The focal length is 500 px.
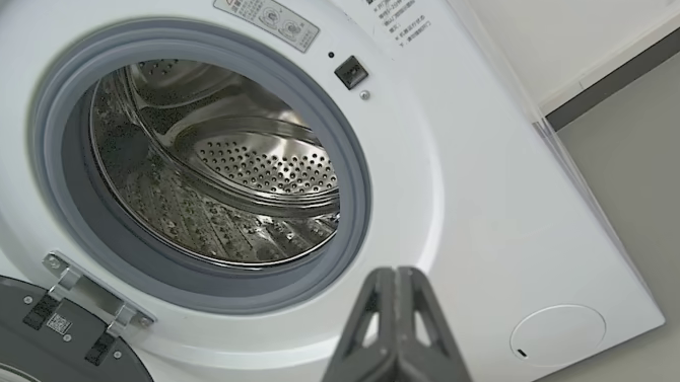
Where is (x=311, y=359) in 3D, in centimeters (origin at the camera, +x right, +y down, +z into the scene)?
(-3.9, 21.6, 63.5)

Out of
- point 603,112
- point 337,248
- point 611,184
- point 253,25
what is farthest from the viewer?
point 603,112

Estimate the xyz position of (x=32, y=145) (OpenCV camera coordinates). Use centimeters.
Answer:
(-30.5, -4.3, 53.9)

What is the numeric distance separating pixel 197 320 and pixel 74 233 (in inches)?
6.76

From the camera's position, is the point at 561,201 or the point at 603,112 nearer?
the point at 561,201

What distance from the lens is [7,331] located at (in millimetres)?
539

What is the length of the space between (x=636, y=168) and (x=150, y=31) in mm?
750

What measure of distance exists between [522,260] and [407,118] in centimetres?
19.8

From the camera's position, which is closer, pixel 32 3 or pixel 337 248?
pixel 32 3

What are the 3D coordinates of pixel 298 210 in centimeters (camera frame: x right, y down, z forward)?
(-7.2, 3.5, 88.9)

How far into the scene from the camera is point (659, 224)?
70.2 centimetres

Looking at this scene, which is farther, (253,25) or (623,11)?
(623,11)

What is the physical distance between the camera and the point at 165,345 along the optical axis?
66.4 centimetres

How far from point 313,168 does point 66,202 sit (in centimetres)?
43.2

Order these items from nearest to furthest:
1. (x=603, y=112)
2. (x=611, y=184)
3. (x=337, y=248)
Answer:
1. (x=337, y=248)
2. (x=611, y=184)
3. (x=603, y=112)

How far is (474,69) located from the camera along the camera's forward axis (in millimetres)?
423

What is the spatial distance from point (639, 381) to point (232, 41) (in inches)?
22.80

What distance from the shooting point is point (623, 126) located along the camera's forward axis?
0.919m

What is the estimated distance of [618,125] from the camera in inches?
36.71

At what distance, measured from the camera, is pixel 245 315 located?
63.4 centimetres

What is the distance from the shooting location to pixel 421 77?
1.416 feet

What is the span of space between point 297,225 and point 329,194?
0.101 metres

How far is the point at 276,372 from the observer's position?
2.149ft
